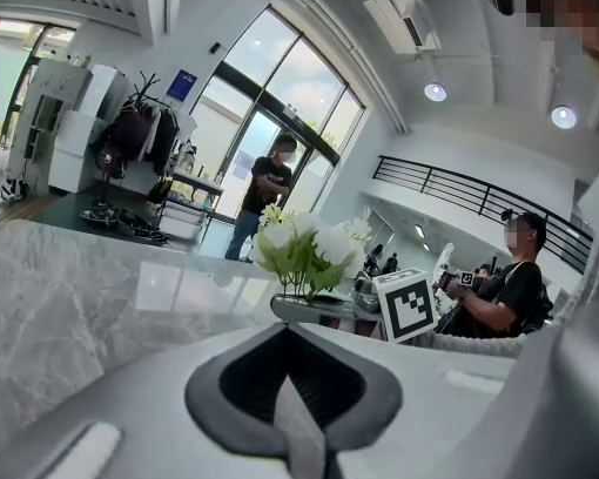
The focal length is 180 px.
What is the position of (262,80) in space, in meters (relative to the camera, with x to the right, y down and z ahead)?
(-0.631, -2.958, 2.577)

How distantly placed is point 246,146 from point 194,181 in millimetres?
1551

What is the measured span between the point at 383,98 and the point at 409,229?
4.050 meters

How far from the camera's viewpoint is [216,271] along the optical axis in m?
0.513

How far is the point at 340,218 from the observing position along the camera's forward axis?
4.954m

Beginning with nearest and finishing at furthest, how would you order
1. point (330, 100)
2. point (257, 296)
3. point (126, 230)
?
point (257, 296), point (126, 230), point (330, 100)

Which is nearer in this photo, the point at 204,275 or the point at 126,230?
the point at 204,275

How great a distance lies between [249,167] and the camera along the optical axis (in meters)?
3.276

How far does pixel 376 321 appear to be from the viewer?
178mm

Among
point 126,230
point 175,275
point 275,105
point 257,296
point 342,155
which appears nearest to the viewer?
point 175,275

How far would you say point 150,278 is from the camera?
1.074 ft

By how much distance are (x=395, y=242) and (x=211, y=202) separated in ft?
19.556

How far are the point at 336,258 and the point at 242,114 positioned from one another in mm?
3619

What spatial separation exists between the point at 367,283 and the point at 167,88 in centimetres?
329.6

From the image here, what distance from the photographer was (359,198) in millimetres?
5127

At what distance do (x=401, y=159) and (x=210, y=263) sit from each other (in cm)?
542.1

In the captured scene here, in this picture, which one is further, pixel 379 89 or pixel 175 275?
pixel 379 89

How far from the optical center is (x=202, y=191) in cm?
232.6

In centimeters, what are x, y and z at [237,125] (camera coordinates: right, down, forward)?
(-110.0, -210.8, 279.1)

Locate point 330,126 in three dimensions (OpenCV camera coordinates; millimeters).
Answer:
(795, -2757, 3884)

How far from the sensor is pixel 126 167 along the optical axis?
66.87 inches

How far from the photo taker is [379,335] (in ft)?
0.578
